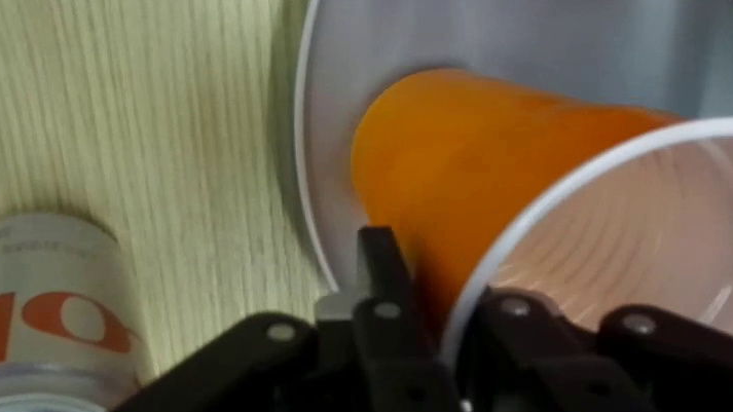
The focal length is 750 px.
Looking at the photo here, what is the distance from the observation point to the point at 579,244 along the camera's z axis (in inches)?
8.59

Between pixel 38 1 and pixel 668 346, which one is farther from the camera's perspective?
pixel 38 1

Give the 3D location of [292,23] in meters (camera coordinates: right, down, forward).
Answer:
(-0.023, -0.056, 0.230)

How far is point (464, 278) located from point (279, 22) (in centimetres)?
12.1

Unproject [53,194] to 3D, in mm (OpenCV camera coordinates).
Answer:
(-95, -3, 220)

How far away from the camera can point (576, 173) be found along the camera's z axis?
0.131 metres

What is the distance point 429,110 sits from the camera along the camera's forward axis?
0.201 meters

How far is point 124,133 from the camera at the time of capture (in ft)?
0.729

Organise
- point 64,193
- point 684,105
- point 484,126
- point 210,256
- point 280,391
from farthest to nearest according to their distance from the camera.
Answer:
point 684,105
point 210,256
point 64,193
point 484,126
point 280,391

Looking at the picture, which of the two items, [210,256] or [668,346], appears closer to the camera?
[668,346]

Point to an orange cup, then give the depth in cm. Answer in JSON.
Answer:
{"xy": [484, 154], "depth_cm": 15.5}

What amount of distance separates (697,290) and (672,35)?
118 mm

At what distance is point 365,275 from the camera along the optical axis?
15.0cm

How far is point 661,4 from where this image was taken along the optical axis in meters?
0.273

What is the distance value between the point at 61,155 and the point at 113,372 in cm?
9.9

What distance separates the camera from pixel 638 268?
20.7 cm

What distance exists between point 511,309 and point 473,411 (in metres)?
0.022

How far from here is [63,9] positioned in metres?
0.205

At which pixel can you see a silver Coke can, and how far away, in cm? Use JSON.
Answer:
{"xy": [47, 314], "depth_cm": 15.2}
